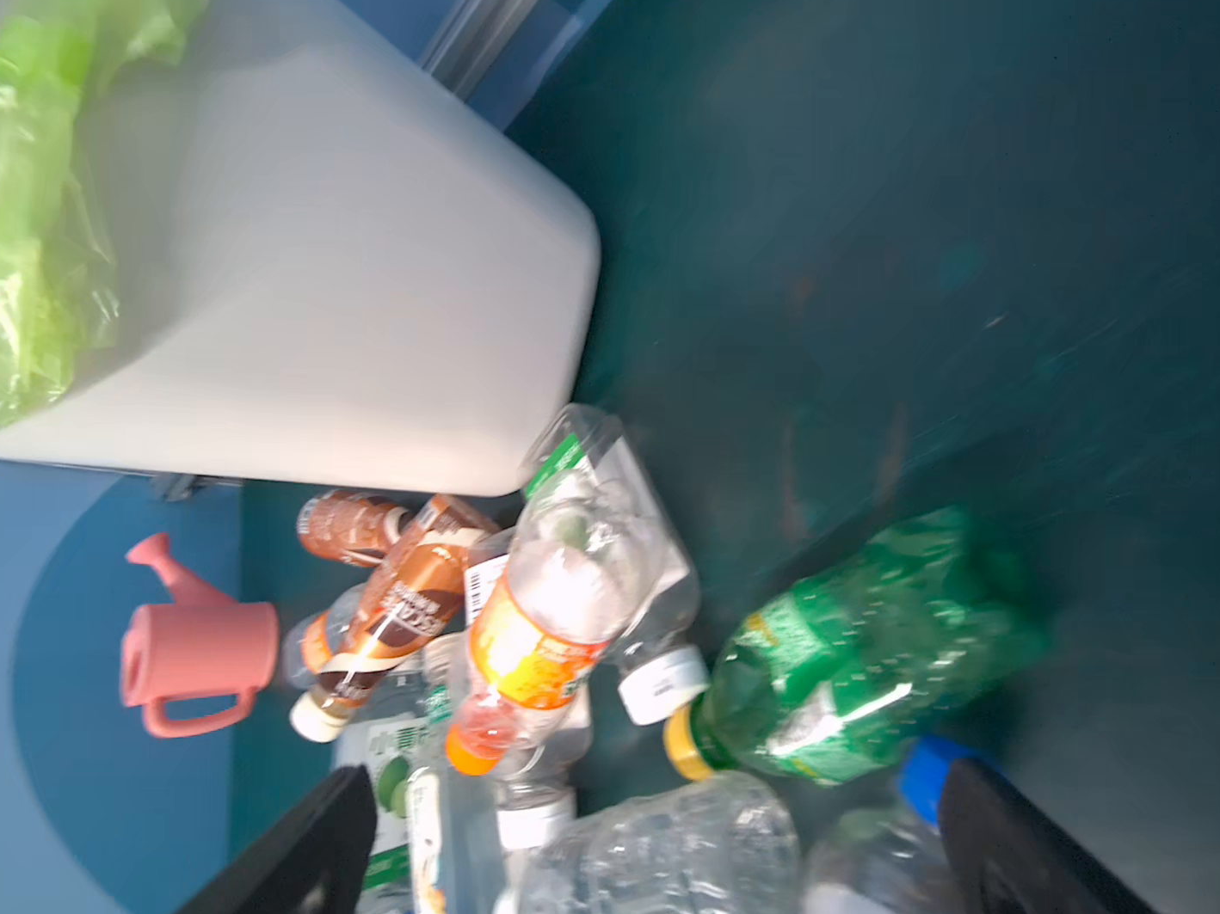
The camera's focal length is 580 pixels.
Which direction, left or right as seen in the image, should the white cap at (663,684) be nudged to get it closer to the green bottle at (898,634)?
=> right
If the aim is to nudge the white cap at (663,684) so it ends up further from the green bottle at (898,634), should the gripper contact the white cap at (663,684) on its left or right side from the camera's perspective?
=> right
